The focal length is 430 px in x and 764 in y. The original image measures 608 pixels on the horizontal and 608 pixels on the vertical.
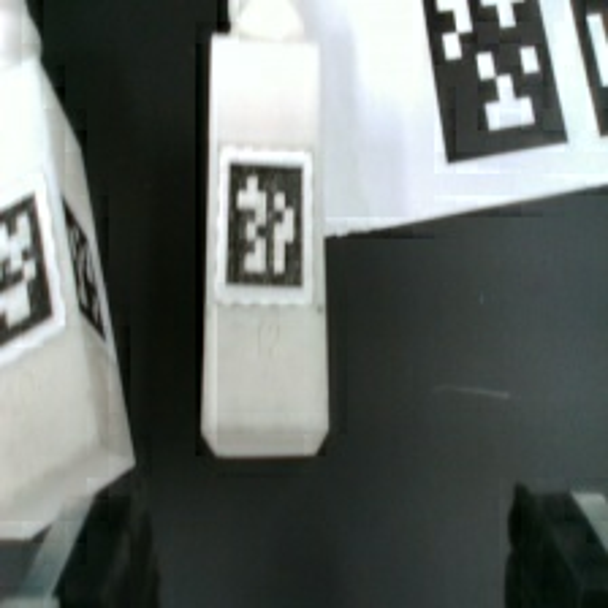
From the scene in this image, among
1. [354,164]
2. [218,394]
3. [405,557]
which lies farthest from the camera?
[354,164]

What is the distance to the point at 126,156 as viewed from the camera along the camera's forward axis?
0.148 m

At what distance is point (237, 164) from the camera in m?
0.117

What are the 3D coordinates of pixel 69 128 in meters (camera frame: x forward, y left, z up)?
(0.137, 0.076, 0.031)

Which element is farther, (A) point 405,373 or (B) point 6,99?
(A) point 405,373

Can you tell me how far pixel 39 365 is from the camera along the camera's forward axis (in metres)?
0.104

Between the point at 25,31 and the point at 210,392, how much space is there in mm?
84

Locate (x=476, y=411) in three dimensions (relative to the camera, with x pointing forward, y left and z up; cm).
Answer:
(14.2, -5.6, -2.1)

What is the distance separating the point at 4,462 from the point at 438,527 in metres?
0.119

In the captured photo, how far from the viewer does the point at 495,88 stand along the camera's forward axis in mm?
164

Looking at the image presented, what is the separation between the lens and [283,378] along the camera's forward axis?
10.8cm

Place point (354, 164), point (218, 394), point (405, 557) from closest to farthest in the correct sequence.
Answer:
1. point (218, 394)
2. point (405, 557)
3. point (354, 164)

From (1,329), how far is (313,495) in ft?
0.286

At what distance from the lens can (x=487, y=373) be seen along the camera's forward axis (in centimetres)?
14.5

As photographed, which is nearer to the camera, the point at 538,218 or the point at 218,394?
the point at 218,394

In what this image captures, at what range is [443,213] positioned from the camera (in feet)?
0.504

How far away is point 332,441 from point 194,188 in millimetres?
67

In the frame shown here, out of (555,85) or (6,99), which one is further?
(555,85)

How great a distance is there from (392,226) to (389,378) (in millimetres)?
31

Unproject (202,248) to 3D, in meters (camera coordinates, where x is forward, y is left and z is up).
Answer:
(0.144, 0.036, 0.010)

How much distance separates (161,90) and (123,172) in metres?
0.021

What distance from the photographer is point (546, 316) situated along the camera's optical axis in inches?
5.90

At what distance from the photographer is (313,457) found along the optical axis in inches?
5.32
